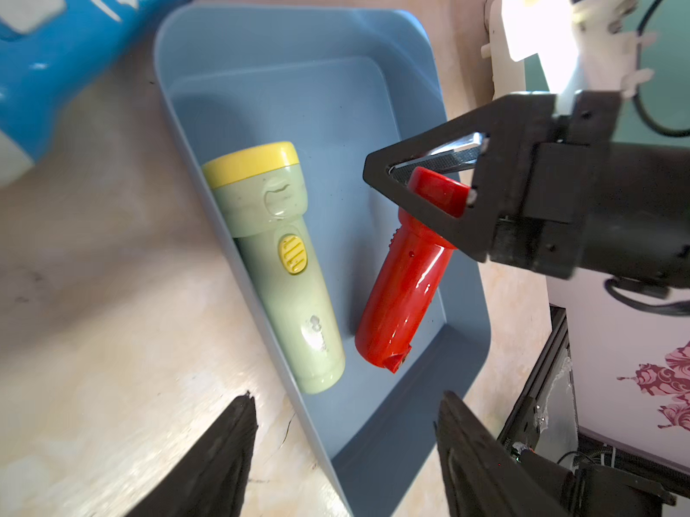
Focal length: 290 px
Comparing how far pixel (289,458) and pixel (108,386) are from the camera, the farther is pixel (289,458).
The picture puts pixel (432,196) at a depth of 15.1 cm.
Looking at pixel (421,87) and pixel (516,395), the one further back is pixel (516,395).
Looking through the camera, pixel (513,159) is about 12.0 cm away.
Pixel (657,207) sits 11.0 cm from the camera.
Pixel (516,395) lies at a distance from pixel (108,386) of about 49.2 cm.
